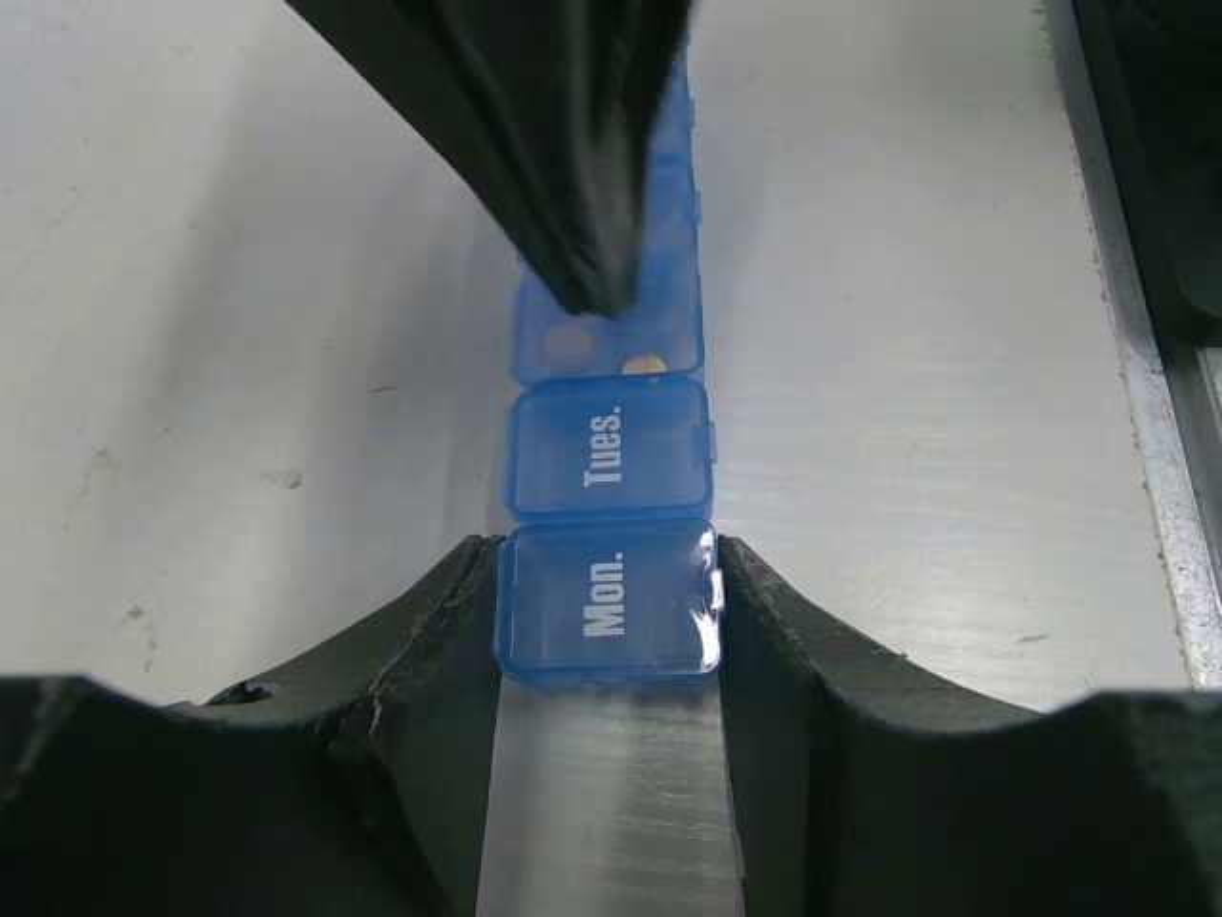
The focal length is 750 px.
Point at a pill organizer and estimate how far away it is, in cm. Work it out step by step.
Location: (600, 600)
Edge pixels: (604, 525), (610, 679)
Span in pixels = sqrt((610 - 604)^2 + (679 - 525)^2) = 154 px
Real span: about 2.7 cm
Depth = focal length * real span / span in pixels = 750 * 2.7 / 154 = 13.1 cm
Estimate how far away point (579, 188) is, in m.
0.105
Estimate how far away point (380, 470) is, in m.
0.170
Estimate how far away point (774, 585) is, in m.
0.113
